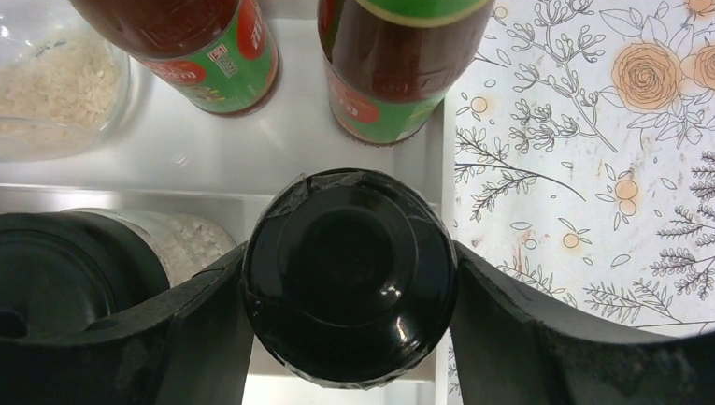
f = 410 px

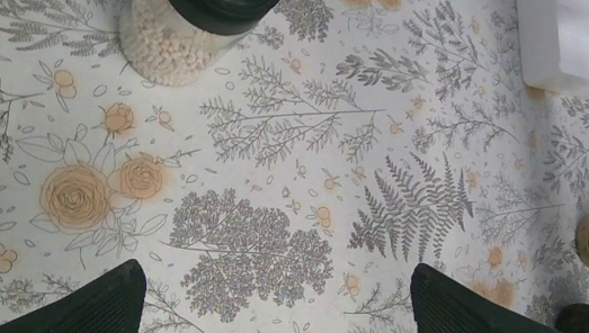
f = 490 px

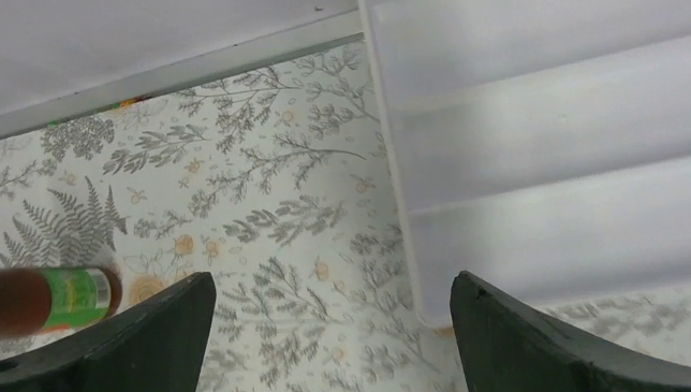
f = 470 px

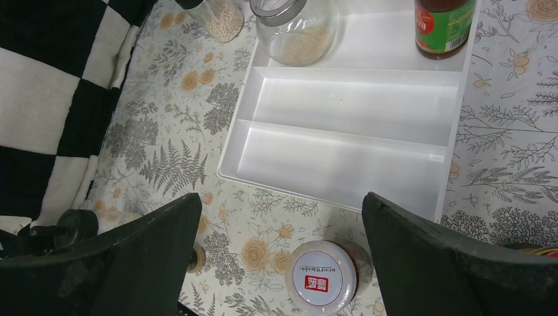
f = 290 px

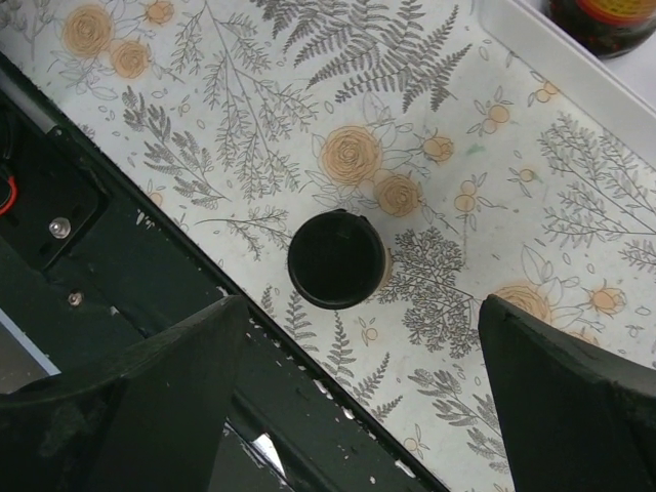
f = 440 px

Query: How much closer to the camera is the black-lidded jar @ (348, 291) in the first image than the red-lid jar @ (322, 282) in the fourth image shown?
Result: 0.136 m.
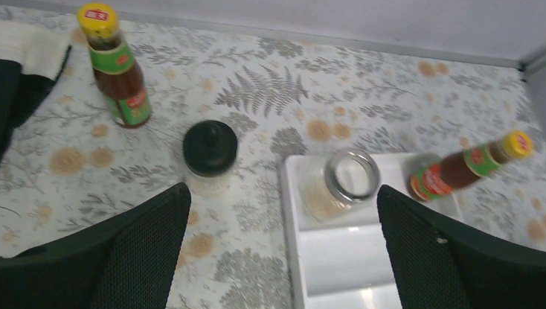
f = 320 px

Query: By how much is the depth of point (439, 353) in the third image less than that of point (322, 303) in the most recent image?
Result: 0.072 m.
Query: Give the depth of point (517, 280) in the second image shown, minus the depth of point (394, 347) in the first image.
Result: 0.390 m.
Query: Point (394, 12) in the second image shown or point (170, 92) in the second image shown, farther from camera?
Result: Point (394, 12) in the second image shown.
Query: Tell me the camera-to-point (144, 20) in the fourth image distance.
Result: 0.619 m.
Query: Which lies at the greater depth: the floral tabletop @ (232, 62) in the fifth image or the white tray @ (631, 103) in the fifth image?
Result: The floral tabletop.
